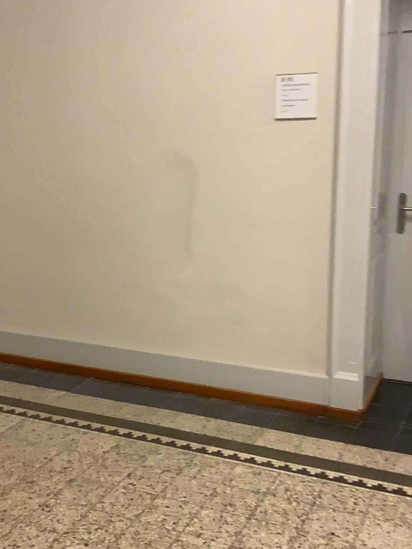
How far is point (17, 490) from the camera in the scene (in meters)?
2.94

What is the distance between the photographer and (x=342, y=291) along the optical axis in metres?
3.60

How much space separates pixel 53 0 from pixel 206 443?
2589 millimetres

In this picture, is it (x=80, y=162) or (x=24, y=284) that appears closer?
(x=80, y=162)

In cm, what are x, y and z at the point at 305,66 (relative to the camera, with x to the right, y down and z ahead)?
(48, -102, 348)

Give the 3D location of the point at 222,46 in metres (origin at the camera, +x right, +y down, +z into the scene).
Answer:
(0.08, -1.17, 3.62)

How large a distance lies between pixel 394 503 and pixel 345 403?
83 centimetres

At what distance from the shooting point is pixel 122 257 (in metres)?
4.11

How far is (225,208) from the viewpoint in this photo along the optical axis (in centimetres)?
379

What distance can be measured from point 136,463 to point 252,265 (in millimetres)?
1228

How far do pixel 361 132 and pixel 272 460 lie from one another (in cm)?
161

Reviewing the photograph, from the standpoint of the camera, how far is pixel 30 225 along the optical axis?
4.34 metres

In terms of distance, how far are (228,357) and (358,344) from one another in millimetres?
722

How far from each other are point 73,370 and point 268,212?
62.9 inches

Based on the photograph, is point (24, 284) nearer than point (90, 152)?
No

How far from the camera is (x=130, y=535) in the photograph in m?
2.63

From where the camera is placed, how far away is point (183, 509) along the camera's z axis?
2820 mm

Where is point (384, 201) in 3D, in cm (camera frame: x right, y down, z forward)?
(97, -39, 390)

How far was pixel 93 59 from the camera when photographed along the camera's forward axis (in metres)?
3.93

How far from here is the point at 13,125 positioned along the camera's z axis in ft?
13.9
